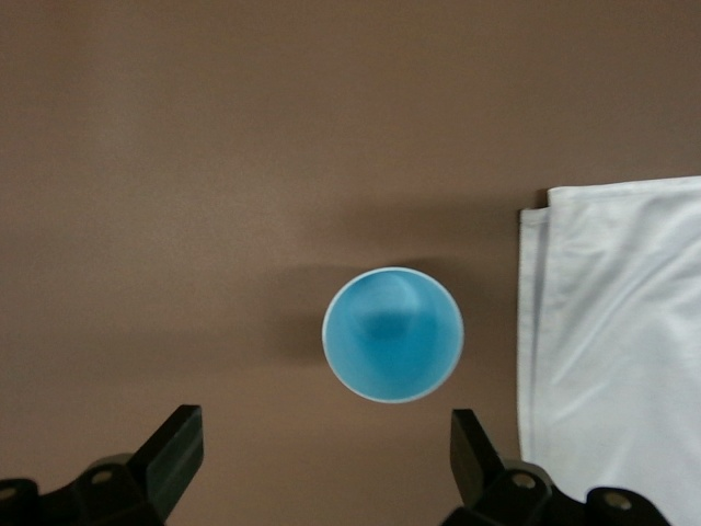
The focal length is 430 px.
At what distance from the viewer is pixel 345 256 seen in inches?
12.29

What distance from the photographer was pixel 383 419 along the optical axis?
12.73 inches

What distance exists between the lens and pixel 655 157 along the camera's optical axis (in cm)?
30.2

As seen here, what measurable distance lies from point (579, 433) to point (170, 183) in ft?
1.179

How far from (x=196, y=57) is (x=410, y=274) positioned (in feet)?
0.709

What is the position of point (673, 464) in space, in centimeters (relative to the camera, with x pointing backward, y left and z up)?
(-32.2, -24.4, -15.0)

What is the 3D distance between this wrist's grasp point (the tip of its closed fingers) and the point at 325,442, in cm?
17.6

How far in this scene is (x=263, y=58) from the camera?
30.0 cm

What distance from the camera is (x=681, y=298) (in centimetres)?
31.0

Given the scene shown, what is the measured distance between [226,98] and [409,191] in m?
0.147

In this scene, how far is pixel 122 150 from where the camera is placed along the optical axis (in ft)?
1.006

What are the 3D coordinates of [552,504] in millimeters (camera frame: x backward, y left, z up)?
(-100, -47, -56)

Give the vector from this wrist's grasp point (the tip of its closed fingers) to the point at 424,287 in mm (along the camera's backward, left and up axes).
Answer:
(-107, -55, 50)

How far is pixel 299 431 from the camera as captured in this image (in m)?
0.324

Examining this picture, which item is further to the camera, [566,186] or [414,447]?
[414,447]

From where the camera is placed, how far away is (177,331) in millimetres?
318

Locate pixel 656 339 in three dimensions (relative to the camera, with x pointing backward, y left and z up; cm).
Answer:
(-31.3, -22.5, -5.3)

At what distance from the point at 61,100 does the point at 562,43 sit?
0.360 m

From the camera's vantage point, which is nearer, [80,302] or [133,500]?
[133,500]

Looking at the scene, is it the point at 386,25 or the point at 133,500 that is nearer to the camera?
the point at 133,500

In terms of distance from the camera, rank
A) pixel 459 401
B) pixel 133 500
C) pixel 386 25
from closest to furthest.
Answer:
pixel 133 500 → pixel 386 25 → pixel 459 401

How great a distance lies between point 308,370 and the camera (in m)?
0.320

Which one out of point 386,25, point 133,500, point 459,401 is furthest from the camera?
point 459,401

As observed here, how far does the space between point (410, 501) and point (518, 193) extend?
249 millimetres

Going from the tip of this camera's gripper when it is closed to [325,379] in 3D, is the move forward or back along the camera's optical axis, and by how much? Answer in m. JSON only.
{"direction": "forward", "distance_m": 0.156}

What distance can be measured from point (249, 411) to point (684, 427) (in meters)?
0.330

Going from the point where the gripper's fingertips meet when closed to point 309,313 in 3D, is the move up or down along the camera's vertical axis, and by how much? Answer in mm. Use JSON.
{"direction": "up", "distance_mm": 28}
